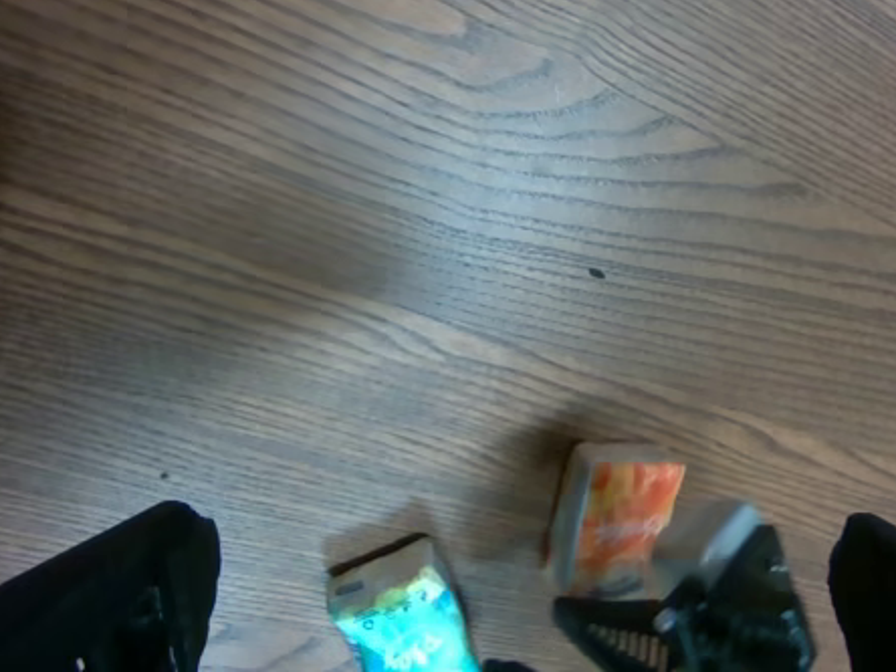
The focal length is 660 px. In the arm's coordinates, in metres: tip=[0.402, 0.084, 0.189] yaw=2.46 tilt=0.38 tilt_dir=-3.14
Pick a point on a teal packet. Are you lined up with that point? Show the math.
Teal packet: pixel (390, 598)
Going straight down, the gripper lands at: (379, 294)
Error right in the picture: about -0.003 m
Error up in the picture: about -0.128 m
Picture right, in the arm's axes = (cos(yaw), sin(yaw)) = (cos(2.46), sin(2.46)) = (-0.777, 0.630)
Picture up, in the arm's axes = (-sin(yaw), cos(yaw)) = (-0.630, -0.777)
Move = error right * picture right + error up * picture up = -0.003 * (-0.777, 0.630) + (-0.128) * (-0.630, -0.777) = (0.083, 0.098) m
Goal = tip + move = (0.402, 0.084) + (0.083, 0.098) = (0.485, 0.182) m
Distance to move = sqrt(0.083^2 + 0.098^2) = 0.128 m
Lined up (within 0.02 m)? 0.128 >= 0.02, so no
